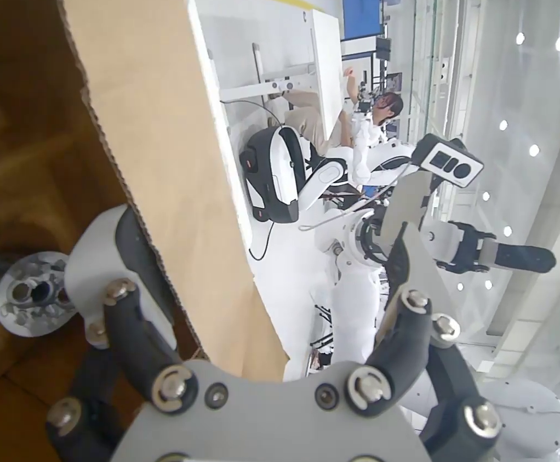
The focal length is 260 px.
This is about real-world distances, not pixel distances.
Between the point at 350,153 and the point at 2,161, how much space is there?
177.5 centimetres

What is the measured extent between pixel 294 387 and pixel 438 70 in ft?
24.142

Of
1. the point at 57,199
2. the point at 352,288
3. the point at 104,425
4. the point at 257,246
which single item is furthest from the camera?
the point at 257,246

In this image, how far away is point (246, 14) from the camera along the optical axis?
5.729ft

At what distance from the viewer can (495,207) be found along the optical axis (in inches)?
238.76

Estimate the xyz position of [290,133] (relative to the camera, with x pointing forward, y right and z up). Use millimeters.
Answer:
(1934, 83, 738)

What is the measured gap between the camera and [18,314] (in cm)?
16.3

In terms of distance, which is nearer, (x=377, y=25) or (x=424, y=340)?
(x=424, y=340)

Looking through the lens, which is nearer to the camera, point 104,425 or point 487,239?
point 104,425

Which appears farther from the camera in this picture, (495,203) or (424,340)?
(495,203)

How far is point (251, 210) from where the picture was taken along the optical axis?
6.654 feet

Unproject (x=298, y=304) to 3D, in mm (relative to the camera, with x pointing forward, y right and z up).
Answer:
(3411, 243, -938)

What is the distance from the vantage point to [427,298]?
0.087 m

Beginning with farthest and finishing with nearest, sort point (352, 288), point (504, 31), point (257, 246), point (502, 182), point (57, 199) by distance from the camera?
point (502, 182) > point (504, 31) > point (257, 246) > point (352, 288) > point (57, 199)

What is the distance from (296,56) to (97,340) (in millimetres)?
3278

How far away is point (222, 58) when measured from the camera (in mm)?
1510

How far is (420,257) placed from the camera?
0.106 meters

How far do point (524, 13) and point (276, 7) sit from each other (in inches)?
206.44

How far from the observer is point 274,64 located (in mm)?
2231

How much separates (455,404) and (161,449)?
0.071 meters

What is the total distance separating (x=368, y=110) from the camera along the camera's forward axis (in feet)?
4.786

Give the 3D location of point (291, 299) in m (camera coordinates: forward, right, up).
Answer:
(3.120, 0.133, -0.795)

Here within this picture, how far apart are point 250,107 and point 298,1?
196.3 centimetres
